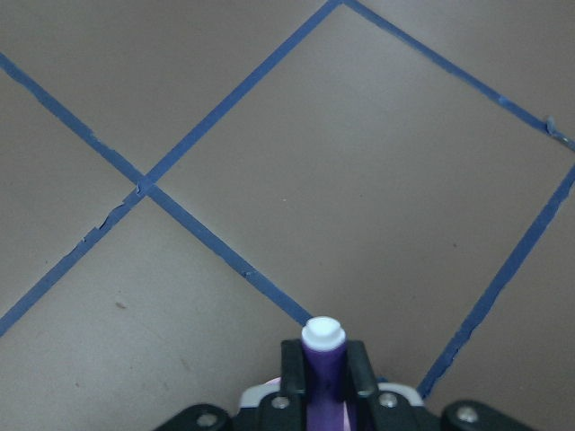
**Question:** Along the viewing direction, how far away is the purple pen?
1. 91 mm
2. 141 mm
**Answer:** 2. 141 mm

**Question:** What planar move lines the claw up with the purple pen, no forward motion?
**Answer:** left by 1 mm, up by 20 mm

